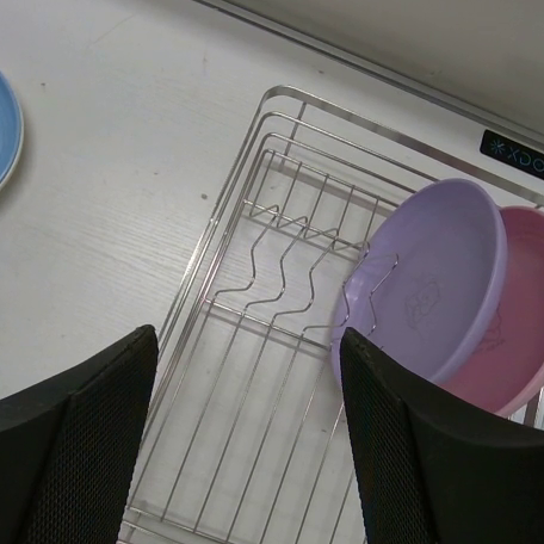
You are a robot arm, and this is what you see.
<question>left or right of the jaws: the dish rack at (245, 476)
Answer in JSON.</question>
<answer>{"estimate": "left"}</answer>
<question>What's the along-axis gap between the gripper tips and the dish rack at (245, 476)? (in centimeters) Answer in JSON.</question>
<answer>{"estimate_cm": 5.7}</answer>
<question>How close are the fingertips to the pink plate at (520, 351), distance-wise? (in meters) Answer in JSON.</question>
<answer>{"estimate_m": 0.264}</answer>
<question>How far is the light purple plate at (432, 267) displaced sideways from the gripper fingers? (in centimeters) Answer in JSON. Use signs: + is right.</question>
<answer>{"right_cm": 14.2}</answer>
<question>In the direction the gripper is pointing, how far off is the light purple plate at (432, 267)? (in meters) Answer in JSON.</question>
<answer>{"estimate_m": 0.177}</answer>
